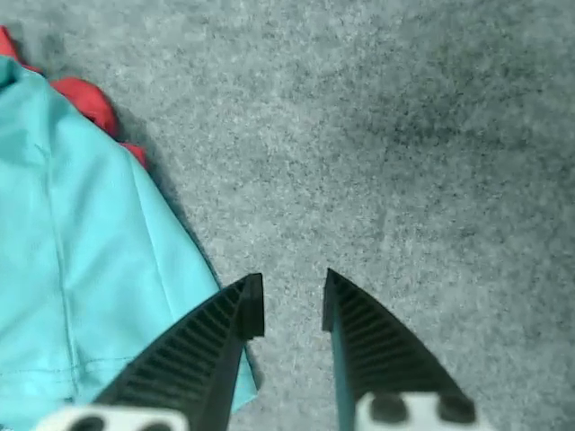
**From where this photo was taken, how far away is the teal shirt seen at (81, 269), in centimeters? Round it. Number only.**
21

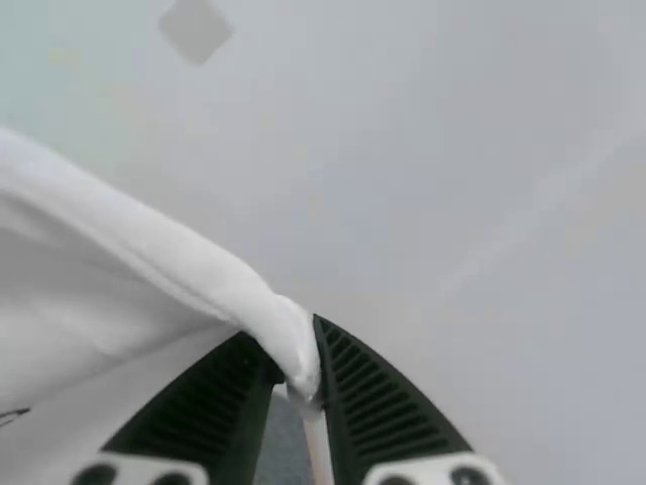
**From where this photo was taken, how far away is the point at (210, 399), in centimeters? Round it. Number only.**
9

